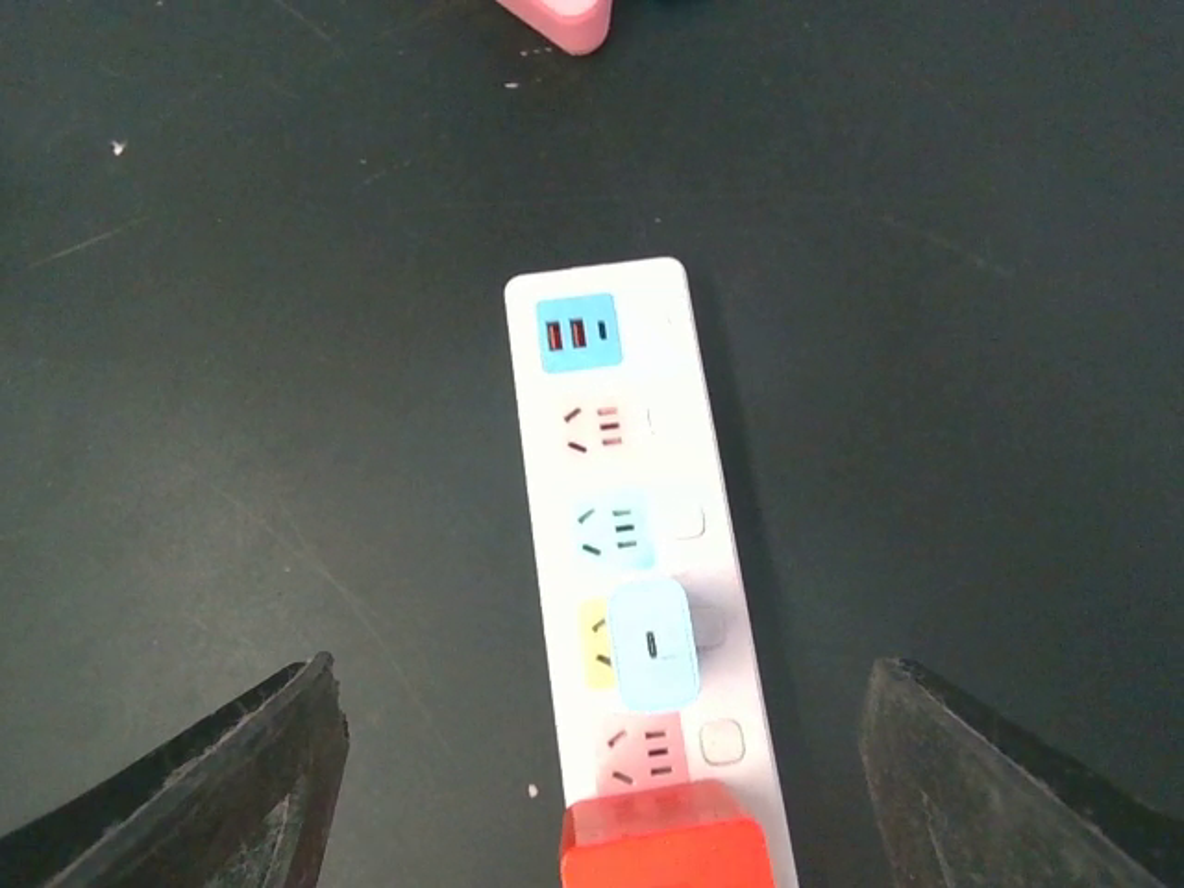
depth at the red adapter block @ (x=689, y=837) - 0.204 m.
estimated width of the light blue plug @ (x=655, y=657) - 0.026 m.
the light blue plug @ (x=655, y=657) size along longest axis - 0.041 m.
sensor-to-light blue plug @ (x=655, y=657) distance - 0.232 m.
